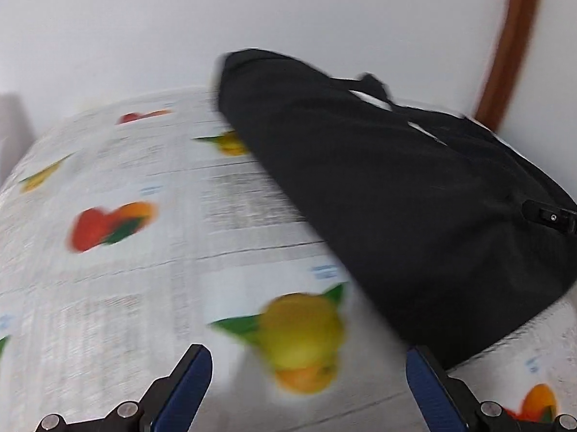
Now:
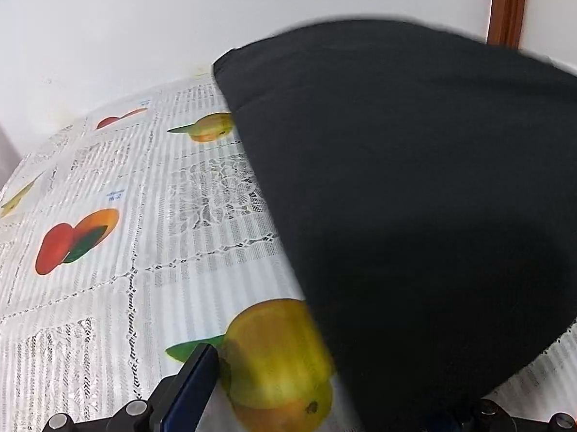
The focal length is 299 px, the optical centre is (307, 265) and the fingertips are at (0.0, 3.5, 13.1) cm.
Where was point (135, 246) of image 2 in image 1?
[176, 238]
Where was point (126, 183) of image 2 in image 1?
[161, 180]
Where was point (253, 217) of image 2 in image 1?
[286, 225]
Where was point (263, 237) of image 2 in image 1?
[297, 240]
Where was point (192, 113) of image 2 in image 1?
[219, 125]
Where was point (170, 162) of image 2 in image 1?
[204, 168]
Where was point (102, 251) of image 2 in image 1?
[141, 239]
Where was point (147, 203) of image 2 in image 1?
[185, 202]
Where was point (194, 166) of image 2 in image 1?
[228, 176]
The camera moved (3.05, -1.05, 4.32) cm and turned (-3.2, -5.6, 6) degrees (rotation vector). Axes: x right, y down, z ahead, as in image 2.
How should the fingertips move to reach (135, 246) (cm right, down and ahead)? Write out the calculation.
Same point in image 1: (176, 238)
Lens distortion: too large to triangulate
Depth by eye ≈ 15.4 cm
Right of the camera ≈ -10.1 cm
Down from the camera ≈ -1.1 cm
Offset = (right, down, depth) − fingertips = (-10.1, -1.1, 15.4) − (0.0, 3.5, 13.1) = (-10.1, -4.6, 2.3) cm
Is that point where the fingertips would close? no
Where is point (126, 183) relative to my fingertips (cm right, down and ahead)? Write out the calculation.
Same point in image 1: (161, 180)
Lens distortion: too large to triangulate
Depth by eye ≈ 19.6 cm
Right of the camera ≈ -14.2 cm
Down from the camera ≈ -6.4 cm
Offset = (right, down, depth) − fingertips = (-14.2, -6.4, 19.6) − (0.0, 3.5, 13.1) = (-14.2, -9.9, 6.5) cm
Is that point where the fingertips would close? no
